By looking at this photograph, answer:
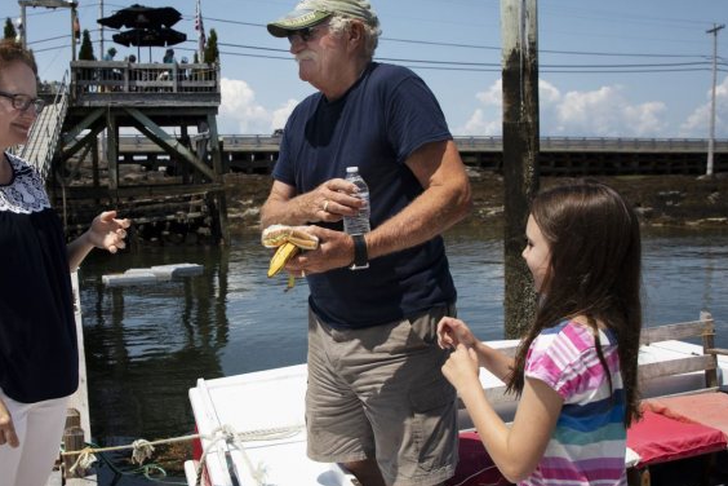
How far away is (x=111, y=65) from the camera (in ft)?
70.2

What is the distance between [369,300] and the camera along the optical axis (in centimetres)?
234

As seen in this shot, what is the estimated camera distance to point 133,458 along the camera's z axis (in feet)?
13.3

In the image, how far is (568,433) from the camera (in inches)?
69.5

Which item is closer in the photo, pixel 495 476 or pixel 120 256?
pixel 495 476

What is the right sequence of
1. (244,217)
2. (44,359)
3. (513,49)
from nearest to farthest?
(44,359) < (513,49) < (244,217)

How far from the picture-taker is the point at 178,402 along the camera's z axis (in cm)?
833

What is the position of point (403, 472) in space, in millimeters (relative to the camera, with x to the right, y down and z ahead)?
(118, 699, 2298)

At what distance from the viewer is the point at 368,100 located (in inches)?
91.6

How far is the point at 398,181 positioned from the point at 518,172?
3.43 metres

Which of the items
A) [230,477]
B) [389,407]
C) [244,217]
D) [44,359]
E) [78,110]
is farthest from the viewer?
[244,217]

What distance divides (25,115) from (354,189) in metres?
0.98

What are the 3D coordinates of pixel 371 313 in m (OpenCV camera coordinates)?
(0.02, 0.22, 2.33)

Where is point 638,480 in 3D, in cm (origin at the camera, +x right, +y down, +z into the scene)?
(129, 112, 366)

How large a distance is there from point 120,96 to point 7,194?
20978 millimetres

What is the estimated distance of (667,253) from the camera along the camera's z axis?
22281 mm

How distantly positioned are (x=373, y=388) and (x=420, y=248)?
0.46 metres

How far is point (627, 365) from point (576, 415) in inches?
6.9

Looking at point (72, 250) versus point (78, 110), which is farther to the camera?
point (78, 110)

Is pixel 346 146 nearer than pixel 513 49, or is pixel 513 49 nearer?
pixel 346 146

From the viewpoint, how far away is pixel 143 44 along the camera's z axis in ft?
91.7

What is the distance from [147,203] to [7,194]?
2358 cm

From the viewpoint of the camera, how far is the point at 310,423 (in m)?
2.58
